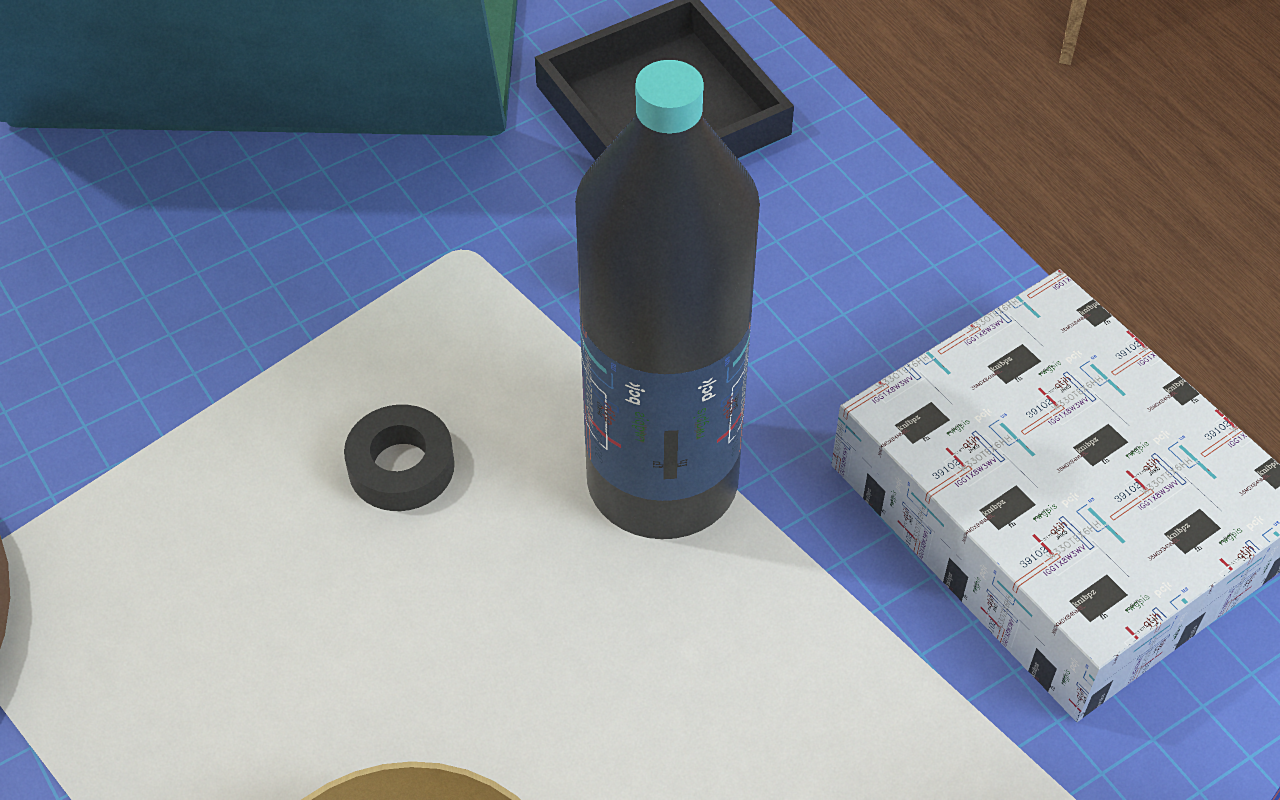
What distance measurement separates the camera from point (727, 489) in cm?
105.2

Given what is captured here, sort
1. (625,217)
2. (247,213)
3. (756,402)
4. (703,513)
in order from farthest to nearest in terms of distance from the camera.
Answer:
(247,213)
(756,402)
(703,513)
(625,217)

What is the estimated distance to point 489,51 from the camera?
1.13 metres

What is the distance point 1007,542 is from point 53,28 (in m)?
0.63

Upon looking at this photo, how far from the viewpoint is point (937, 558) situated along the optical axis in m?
1.03

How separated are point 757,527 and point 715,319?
19.2 cm

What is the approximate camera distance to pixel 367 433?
1079mm

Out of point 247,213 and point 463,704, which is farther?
point 247,213

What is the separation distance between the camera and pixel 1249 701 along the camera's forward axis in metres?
1.00

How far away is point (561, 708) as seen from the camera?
99.8 cm

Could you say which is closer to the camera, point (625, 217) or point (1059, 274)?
point (625, 217)

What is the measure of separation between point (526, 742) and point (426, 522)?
0.490 feet

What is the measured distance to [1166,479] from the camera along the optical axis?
1012 mm

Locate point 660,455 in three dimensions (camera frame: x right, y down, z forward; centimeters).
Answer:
(1.1, 2.9, 99.2)

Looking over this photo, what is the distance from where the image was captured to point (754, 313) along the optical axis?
1.16 metres

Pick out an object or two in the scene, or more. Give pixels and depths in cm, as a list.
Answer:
- bottle (665,312): 89.4 cm
- tray (664,31): 129.1 cm

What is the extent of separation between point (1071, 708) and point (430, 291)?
18.05 inches

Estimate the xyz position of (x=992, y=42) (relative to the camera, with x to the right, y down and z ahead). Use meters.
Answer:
(0.422, -0.428, 2.252)
